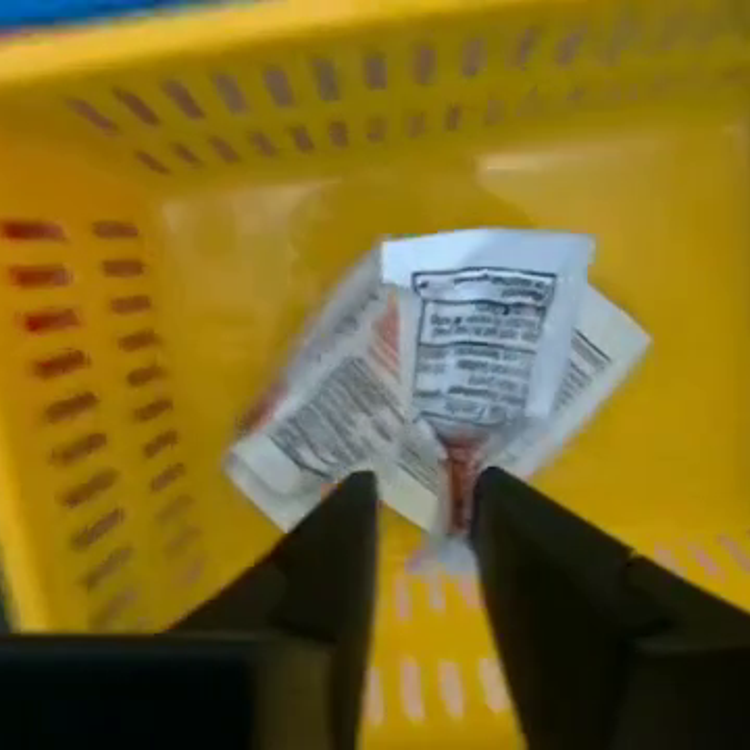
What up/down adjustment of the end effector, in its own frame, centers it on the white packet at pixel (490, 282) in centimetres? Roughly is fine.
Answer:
Up: 3 cm.
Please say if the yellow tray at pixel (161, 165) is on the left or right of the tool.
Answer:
Left.
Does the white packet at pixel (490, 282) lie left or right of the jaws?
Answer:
Right.
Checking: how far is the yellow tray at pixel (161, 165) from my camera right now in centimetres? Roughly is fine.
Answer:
Roughly 13 cm.
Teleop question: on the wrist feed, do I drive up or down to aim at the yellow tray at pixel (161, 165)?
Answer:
Up.
